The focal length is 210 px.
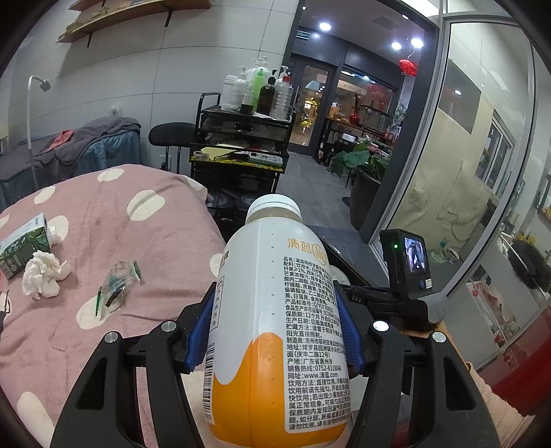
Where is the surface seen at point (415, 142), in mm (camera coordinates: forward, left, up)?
(1143, -959, 618)

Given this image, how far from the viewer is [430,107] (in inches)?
38.88

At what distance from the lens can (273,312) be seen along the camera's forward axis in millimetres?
74

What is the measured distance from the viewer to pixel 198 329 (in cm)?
7.7

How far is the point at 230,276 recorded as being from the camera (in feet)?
0.304

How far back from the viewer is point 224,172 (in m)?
0.798

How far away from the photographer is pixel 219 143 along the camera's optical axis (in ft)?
2.349

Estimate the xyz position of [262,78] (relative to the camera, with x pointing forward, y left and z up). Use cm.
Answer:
(69.6, 5.6, 62.3)

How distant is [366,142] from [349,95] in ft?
7.424

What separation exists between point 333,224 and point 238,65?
1685 millimetres

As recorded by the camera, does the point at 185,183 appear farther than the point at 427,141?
No

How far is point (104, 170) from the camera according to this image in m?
0.348

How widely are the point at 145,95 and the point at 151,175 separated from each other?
3.371ft

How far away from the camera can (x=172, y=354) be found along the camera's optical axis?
0.197 ft

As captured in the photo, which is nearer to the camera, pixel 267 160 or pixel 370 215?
pixel 267 160

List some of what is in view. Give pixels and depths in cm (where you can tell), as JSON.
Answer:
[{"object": "pink polka-dot bedcover", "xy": [114, 214], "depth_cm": 26.7}, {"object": "clear wrapper", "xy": [115, 288]}, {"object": "white-and-orange drink bottle", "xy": [279, 327], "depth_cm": 6.9}, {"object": "crumpled tissue", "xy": [43, 274]}, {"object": "green carton", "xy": [24, 245]}]

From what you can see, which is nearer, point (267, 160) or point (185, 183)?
point (185, 183)

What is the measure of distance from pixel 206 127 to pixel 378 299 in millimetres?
743
